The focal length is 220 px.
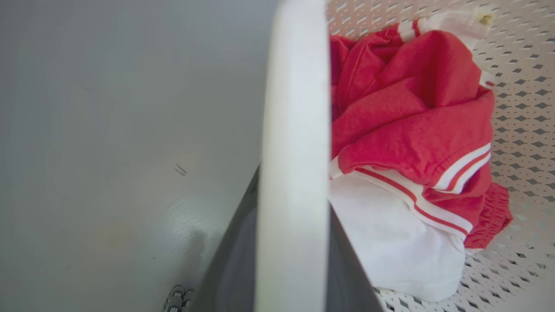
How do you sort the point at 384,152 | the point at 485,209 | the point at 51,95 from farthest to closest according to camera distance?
the point at 51,95 → the point at 485,209 → the point at 384,152

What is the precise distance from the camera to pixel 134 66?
0.294 metres

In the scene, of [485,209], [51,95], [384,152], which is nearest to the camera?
[384,152]

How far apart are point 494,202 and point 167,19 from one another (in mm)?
423

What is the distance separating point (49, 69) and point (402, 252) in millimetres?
466

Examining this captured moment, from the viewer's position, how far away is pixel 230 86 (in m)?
0.315

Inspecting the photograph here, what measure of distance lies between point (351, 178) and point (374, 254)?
0.184 ft

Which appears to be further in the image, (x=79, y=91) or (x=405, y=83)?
(x=79, y=91)

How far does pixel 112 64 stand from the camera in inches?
11.43

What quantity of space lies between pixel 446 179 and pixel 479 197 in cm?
5.8

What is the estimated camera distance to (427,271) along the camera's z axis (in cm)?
14.6

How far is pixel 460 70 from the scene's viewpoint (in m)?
0.114

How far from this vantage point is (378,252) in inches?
5.84

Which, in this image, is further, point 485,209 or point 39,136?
point 39,136

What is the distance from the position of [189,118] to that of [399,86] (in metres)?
0.276

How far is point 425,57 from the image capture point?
119 millimetres

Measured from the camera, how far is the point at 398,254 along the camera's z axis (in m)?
0.147

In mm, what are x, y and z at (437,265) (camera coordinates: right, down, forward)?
(111, 76, 146)

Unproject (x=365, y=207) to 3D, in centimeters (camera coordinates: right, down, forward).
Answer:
(5.8, 3.4, 14.3)

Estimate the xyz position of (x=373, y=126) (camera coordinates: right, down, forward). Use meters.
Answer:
(0.058, -0.018, 0.127)

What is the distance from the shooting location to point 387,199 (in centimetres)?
14.1

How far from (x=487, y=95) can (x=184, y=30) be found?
0.343 m

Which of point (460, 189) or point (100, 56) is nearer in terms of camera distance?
point (460, 189)
